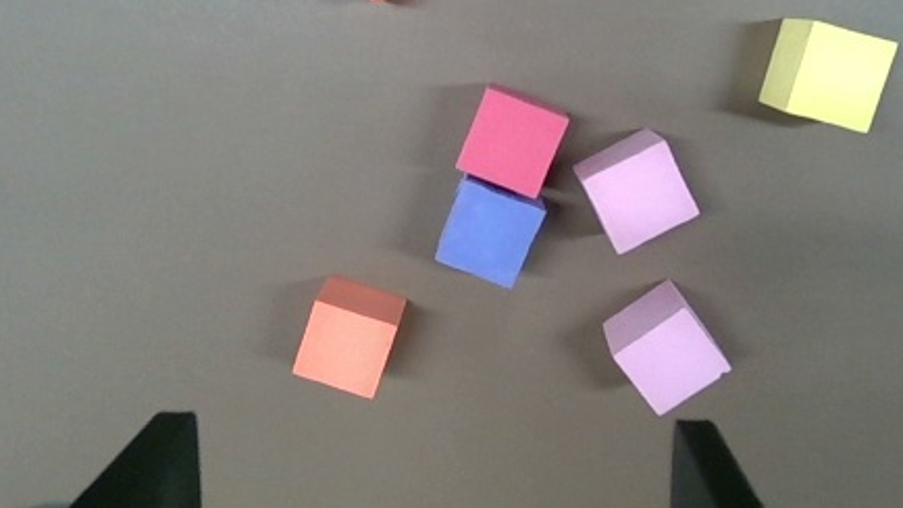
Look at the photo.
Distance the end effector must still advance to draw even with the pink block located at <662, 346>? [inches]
Something like 15.9in.
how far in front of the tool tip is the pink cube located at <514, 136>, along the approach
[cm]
39.2cm ahead.
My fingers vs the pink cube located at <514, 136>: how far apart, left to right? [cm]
Around 2.8cm to the right.
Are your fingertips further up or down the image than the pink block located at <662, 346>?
In the image, the fingertips appear further down.
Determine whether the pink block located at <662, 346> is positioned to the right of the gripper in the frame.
Yep
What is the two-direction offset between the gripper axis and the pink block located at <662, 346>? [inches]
The gripper should go 5.3in to the right and 4.3in down.
